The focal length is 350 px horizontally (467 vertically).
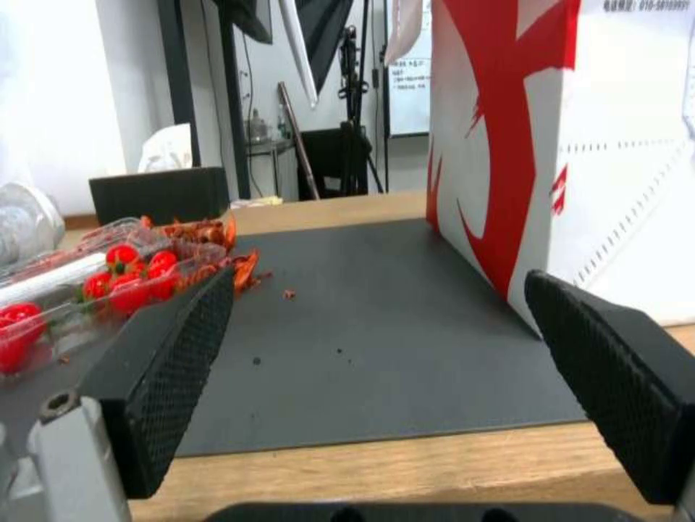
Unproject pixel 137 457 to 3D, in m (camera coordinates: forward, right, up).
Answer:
(0.073, -0.045, -0.031)

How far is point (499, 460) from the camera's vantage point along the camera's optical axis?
173mm

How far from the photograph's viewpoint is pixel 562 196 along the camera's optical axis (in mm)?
221

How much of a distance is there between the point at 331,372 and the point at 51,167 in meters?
0.808

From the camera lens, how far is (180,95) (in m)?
0.885

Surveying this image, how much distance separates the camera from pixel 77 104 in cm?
69.4

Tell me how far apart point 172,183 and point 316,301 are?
485 mm

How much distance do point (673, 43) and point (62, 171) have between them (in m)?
0.954

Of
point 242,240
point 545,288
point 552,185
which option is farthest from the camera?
point 242,240

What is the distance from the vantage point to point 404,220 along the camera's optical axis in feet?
1.832

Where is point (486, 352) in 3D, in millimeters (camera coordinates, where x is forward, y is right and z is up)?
(243, 94, -48)

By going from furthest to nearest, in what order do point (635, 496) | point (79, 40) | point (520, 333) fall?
point (79, 40)
point (520, 333)
point (635, 496)

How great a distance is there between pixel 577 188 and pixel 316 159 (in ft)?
8.536

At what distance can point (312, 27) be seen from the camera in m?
1.260

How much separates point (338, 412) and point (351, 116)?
6.766 ft

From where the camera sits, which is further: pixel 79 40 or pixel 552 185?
pixel 79 40

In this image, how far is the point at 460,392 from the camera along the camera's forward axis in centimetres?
21.4

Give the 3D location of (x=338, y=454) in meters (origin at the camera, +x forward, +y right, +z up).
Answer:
(0.185, -0.007, -0.077)

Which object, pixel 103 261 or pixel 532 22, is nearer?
pixel 532 22

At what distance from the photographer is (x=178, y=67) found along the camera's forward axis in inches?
34.29

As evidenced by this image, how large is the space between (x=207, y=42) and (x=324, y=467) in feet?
3.943

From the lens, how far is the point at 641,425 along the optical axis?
77 mm

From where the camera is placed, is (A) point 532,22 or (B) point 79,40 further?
(B) point 79,40
